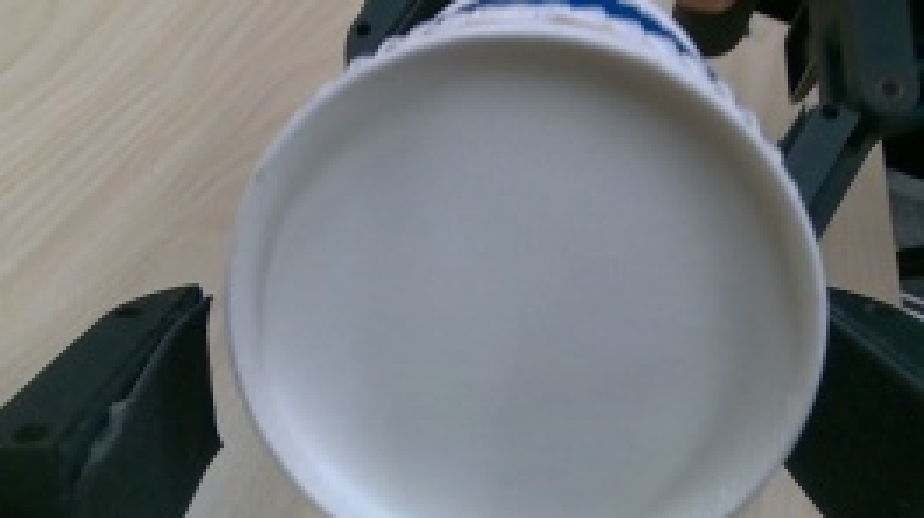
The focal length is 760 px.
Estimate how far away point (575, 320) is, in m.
0.08
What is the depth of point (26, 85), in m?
0.28
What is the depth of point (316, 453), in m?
0.08
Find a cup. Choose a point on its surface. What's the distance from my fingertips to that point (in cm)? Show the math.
Where the fingertips would meet: at (485, 330), depth ≈ 11.4 cm
Cup: at (526, 309), depth ≈ 7.8 cm
Ahead = object depth - fingertip depth = 7.8 - 11.4 = -3.6 cm
Right of the fingertips ≈ 0.1 cm
Down from the fingertips ≈ -0.4 cm
Distance = √(ahead² + right² + down²) = √((-3.6)² + 0.1² + (-0.4)²) = 3.6 cm
